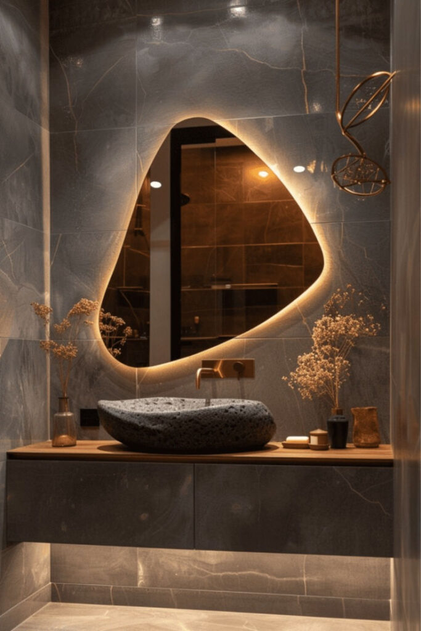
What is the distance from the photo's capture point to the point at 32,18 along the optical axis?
283cm

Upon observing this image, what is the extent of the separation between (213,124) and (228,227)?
1.40 feet

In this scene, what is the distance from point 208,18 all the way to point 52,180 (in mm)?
932

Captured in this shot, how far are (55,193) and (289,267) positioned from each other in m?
1.05

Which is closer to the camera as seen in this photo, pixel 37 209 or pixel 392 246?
pixel 392 246

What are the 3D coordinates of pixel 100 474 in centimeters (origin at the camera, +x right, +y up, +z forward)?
(-39, -56, 245)

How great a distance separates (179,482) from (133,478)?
164mm

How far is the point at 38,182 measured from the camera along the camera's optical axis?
113 inches

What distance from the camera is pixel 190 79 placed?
2867mm

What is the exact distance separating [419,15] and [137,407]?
1.99 meters

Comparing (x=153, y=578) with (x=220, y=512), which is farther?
(x=153, y=578)

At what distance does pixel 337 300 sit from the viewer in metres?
2.71

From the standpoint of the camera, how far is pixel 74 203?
9.64 feet

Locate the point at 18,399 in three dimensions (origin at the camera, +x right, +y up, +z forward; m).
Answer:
(-0.74, -0.32, 2.66)

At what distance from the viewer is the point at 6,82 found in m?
2.61

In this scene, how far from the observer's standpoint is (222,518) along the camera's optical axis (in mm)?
2367

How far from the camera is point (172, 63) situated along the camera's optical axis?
2.88 metres

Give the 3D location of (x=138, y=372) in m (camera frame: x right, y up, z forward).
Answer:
(-0.30, -0.23, 2.85)

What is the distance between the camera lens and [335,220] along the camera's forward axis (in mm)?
2723

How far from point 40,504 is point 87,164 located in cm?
139
